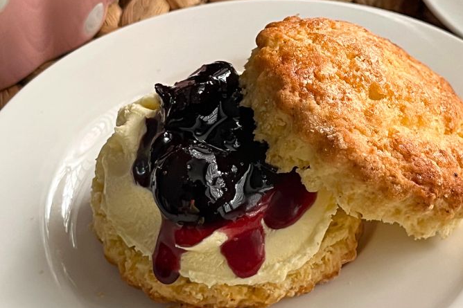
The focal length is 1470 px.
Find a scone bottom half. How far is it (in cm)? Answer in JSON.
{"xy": [211, 203], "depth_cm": 37.7}
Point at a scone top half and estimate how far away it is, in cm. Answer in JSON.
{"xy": [369, 124], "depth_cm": 39.0}
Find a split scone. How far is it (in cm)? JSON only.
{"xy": [283, 167], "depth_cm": 38.7}
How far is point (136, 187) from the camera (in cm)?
39.4
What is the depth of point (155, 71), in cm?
45.8
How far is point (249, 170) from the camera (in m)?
0.39
